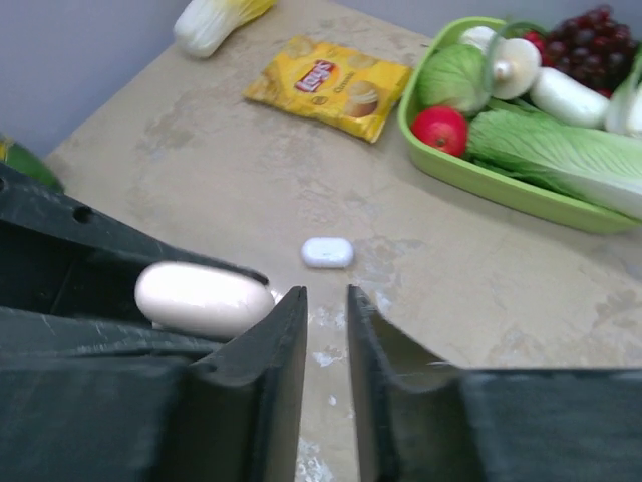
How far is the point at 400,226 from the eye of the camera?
1.757ft

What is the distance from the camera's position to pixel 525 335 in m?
0.465

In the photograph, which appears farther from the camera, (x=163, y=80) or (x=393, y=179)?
(x=163, y=80)

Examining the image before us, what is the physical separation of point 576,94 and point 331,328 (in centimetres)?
44.0

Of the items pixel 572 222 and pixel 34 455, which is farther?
pixel 572 222

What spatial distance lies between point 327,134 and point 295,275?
23.5cm

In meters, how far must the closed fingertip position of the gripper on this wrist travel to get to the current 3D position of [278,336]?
0.055

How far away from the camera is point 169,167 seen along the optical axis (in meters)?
0.600

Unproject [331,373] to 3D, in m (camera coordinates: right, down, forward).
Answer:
(0.003, 0.147, 0.460)

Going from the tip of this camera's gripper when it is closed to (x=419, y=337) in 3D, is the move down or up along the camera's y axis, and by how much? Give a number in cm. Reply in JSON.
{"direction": "down", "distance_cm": 9.0}

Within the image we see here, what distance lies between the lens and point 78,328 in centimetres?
15.0

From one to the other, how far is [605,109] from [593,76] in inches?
1.97

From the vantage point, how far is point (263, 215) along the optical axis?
1.819 feet

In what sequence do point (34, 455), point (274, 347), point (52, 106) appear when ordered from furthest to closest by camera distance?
1. point (52, 106)
2. point (274, 347)
3. point (34, 455)

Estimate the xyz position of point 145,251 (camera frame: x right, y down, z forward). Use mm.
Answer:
(-78, 2, 168)

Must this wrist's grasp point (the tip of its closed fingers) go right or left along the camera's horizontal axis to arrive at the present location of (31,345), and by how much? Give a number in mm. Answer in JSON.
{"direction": "left", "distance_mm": 107}

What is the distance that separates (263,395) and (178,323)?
9.4cm

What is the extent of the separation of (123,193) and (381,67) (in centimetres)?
44.0

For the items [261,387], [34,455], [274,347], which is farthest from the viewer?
[274,347]

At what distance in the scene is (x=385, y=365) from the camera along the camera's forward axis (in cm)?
7.5

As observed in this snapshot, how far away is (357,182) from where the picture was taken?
56.9 centimetres

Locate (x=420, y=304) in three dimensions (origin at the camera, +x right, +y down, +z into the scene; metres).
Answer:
(0.114, 0.071, 0.488)

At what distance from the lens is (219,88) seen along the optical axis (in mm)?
663

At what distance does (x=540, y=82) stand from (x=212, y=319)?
56.5 centimetres

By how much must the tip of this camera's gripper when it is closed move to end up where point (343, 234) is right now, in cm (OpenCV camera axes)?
(2.1, -3.5, 38.6)

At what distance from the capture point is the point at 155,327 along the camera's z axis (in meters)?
0.165

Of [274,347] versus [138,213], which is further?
[138,213]
